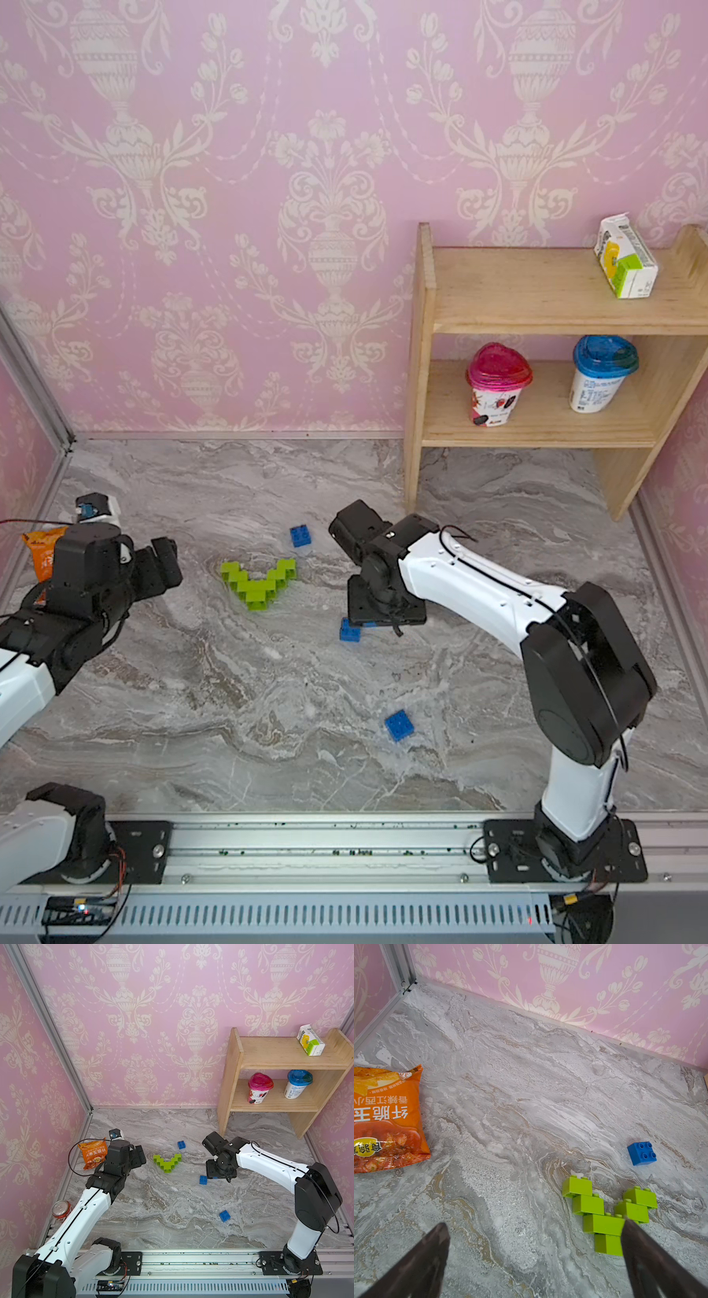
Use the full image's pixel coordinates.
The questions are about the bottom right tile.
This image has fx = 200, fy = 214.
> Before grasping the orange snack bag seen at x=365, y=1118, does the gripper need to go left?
Yes.
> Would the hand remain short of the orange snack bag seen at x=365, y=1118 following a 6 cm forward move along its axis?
Yes.
